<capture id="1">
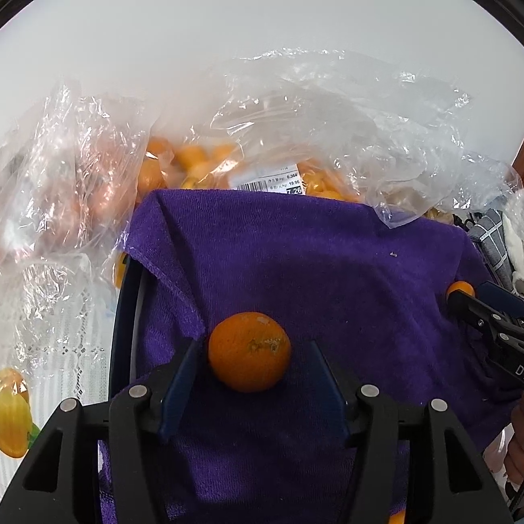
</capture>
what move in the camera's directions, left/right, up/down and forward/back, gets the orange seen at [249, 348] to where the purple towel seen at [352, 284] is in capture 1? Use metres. Right: 0.07m, then up: 0.03m, then forward: 0.07m.
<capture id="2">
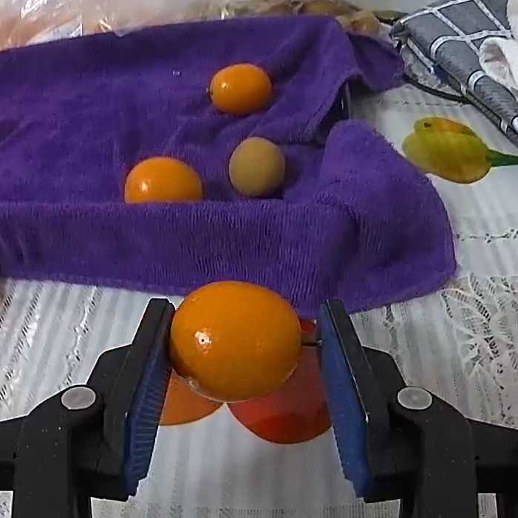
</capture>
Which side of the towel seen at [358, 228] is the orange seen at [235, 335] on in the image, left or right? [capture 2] Left.
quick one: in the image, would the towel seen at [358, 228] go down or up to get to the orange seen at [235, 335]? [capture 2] Down.
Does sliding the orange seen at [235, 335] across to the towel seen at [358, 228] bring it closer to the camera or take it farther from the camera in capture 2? Farther.
